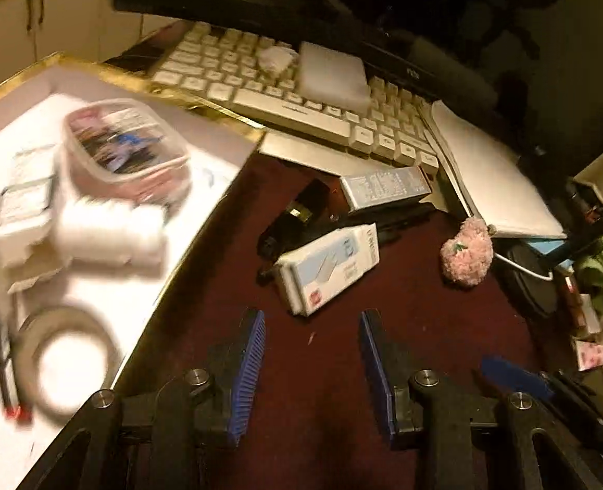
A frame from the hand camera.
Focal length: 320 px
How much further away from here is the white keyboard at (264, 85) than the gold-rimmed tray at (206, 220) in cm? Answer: about 10.5cm
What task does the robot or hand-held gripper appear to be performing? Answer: The gripper appears to be approaching small items on a cluttered desk, possibly to pick one up.
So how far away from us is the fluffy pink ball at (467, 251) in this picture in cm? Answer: about 23.2cm
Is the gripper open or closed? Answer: The gripper is open.
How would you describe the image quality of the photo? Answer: The image is somewhat soft and blurry, with bright areas on the left and darker areas elsewhere.
